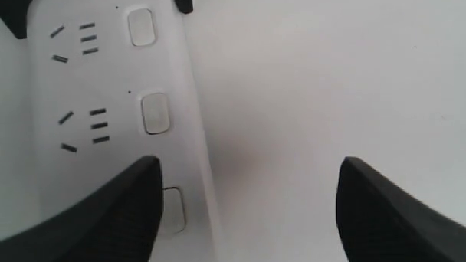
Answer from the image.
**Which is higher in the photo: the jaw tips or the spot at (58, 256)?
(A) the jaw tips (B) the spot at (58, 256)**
(A) the jaw tips

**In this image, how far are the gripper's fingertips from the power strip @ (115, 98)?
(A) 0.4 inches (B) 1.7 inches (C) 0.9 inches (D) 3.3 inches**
(D) 3.3 inches

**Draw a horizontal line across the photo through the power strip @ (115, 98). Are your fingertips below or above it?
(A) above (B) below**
(B) below

